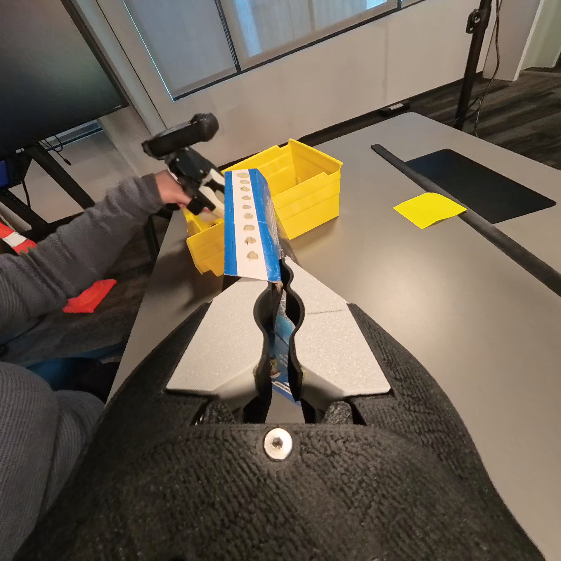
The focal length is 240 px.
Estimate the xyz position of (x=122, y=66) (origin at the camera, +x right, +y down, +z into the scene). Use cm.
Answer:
(-131.4, -178.0, 195.4)

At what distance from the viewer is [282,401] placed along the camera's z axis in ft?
0.88

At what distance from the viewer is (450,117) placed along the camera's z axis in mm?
2099

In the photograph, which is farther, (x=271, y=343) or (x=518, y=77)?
(x=518, y=77)

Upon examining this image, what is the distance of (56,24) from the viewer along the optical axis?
94.3 centimetres

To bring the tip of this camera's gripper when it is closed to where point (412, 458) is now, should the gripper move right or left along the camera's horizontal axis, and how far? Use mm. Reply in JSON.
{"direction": "right", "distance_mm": 27}

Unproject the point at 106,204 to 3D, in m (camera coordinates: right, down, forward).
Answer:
(-0.298, -0.130, 0.403)

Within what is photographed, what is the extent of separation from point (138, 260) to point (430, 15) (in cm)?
343.2

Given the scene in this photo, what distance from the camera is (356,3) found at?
2091mm

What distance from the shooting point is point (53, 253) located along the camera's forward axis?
15.37 inches

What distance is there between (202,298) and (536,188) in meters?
0.57

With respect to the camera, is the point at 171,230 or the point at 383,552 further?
the point at 171,230

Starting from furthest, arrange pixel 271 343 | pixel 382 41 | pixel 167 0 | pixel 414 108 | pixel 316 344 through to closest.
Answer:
pixel 414 108 > pixel 382 41 > pixel 167 0 > pixel 271 343 > pixel 316 344

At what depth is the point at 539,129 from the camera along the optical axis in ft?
5.32

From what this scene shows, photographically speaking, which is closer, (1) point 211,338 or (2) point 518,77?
(1) point 211,338

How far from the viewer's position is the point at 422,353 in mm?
259

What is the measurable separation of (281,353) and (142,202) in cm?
40.1

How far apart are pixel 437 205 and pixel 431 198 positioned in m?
0.02

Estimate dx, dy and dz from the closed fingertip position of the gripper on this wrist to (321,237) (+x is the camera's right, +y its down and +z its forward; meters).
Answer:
(0.076, -0.066, 0.282)

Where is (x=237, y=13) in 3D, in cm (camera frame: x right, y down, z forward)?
(-37.2, -228.6, 201.6)

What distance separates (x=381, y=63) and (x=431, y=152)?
8.855ft

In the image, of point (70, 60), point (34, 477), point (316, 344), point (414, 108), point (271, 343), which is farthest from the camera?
point (414, 108)

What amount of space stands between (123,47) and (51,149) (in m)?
1.20

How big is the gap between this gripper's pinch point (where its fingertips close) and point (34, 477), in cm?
35.1

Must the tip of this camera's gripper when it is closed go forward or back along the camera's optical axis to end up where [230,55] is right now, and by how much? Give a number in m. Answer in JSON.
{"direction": "forward", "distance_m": 2.028}

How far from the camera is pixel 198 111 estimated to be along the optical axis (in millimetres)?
2390

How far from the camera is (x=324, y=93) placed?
243.7cm
